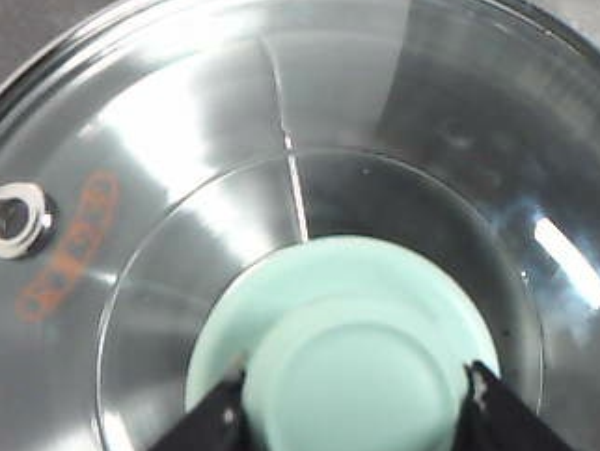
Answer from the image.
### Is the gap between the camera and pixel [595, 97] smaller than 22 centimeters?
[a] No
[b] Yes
[b] Yes

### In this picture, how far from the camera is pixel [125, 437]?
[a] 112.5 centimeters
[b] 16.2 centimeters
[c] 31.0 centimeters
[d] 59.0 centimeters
[b] 16.2 centimeters

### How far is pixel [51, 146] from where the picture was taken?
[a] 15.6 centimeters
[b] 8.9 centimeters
[a] 15.6 centimeters

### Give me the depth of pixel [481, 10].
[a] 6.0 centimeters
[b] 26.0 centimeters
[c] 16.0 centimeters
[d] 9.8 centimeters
[c] 16.0 centimeters

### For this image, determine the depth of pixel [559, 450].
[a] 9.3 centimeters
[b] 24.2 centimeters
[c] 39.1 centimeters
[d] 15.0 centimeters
[a] 9.3 centimeters

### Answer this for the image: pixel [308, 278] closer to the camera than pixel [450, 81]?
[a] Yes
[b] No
[a] Yes

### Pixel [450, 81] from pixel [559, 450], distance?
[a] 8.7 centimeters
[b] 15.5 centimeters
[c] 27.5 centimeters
[a] 8.7 centimeters

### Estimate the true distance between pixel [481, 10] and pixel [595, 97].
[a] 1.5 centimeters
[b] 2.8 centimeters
[b] 2.8 centimeters

